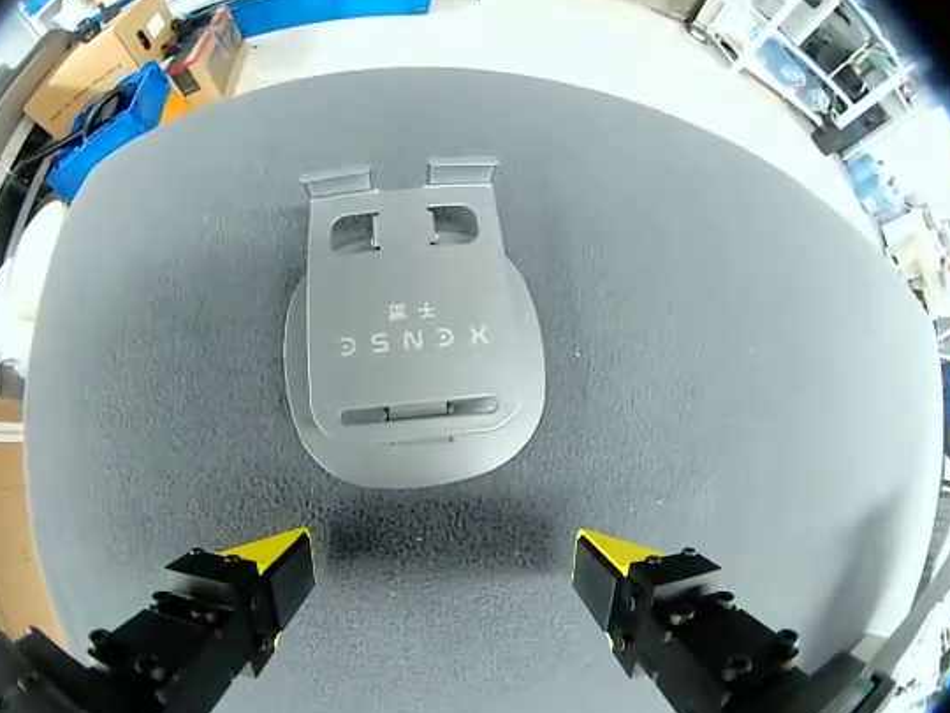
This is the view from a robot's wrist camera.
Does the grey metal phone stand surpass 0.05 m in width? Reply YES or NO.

YES.

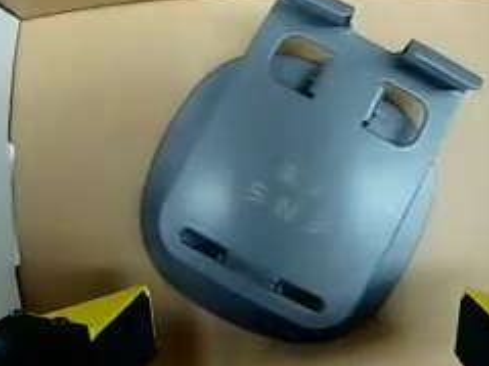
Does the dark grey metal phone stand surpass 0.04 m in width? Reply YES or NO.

YES.

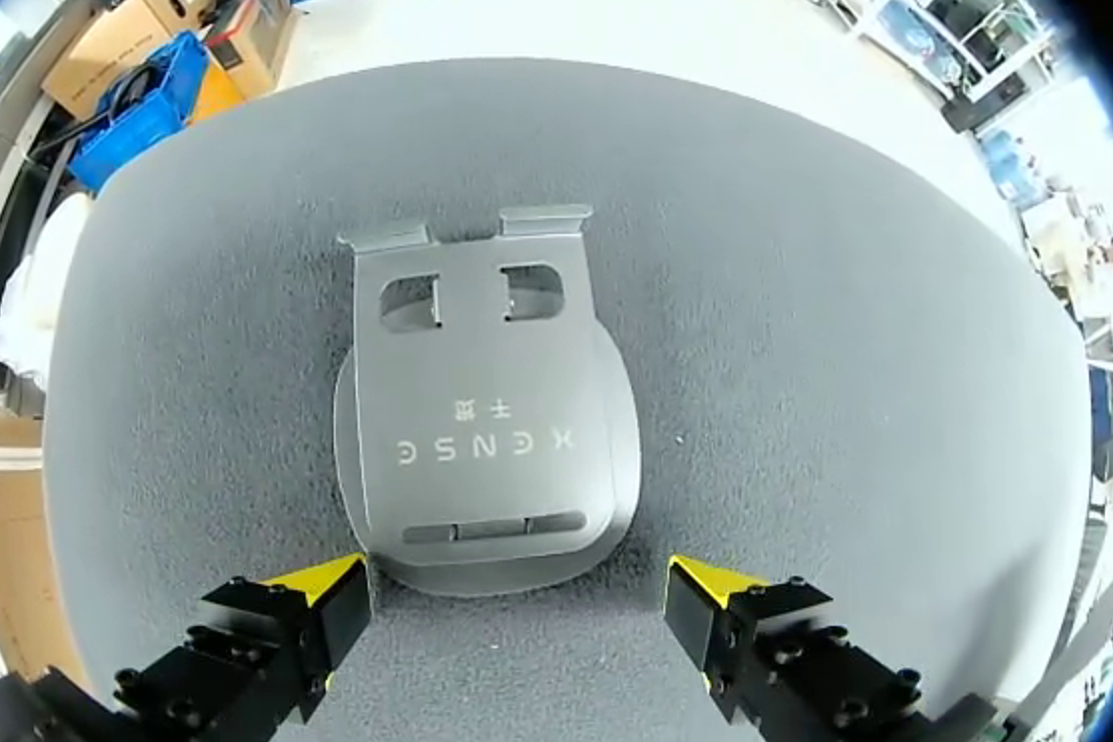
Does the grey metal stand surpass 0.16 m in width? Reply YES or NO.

NO.

